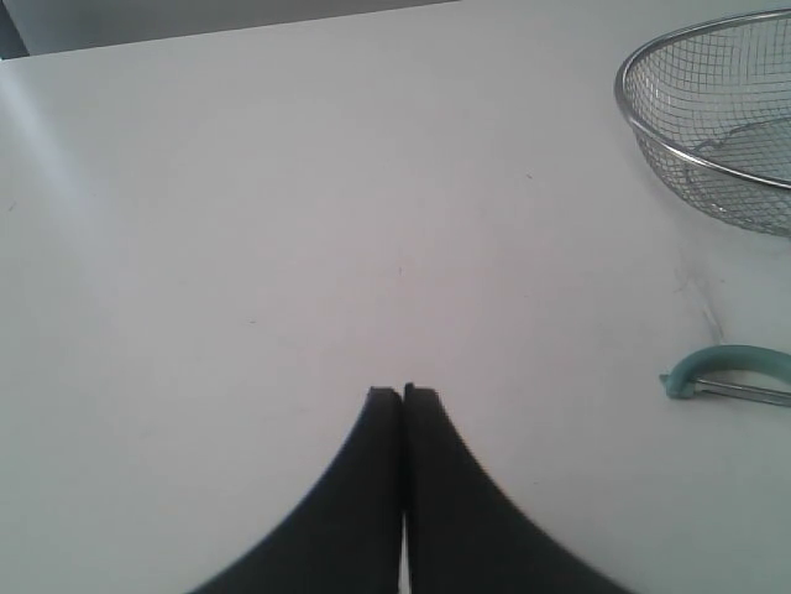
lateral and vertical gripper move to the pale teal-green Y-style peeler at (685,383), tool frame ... 12.4 cm right, 6.7 cm down
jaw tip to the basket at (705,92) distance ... 40.0 cm
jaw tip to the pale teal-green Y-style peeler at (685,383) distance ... 19.3 cm
